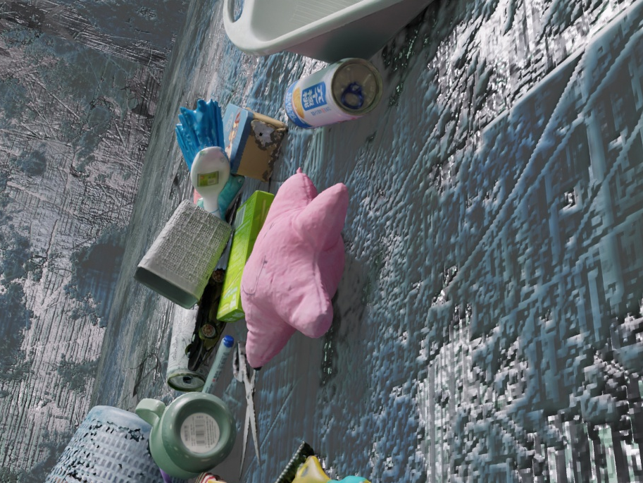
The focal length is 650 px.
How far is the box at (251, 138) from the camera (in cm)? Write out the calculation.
Opposite edges: (257, 112), (234, 174)
Actual size ≈ 9.3 cm
Size in the image = √((257 - 234)² + (174 - 112)²) = 66 px
Distance = focal length · actual size / size in the image = 650 · 9.3 / 66 = 91.6 cm
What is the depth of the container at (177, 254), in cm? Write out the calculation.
Opposite edges: (209, 212), (161, 294)
Actual size ≈ 12.8 cm
Size in the image = √((209 - 161)² + (294 - 212)²) = 95 px
Distance = focal length · actual size / size in the image = 650 · 12.8 / 95 = 87.6 cm
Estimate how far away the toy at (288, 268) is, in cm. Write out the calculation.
Opposite edges: (300, 169), (257, 368)
Actual size ≈ 18.2 cm
Size in the image = √((300 - 257)² + (368 - 169)²) = 204 px
Distance = focal length · actual size / size in the image = 650 · 18.2 / 204 = 58.0 cm
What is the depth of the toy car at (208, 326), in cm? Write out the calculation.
Opposite edges: (222, 269), (194, 371)
Actual size ≈ 14.5 cm
Size in the image = √((222 - 194)² + (371 - 269)²) = 106 px
Distance = focal length · actual size / size in the image = 650 · 14.5 / 106 = 88.9 cm
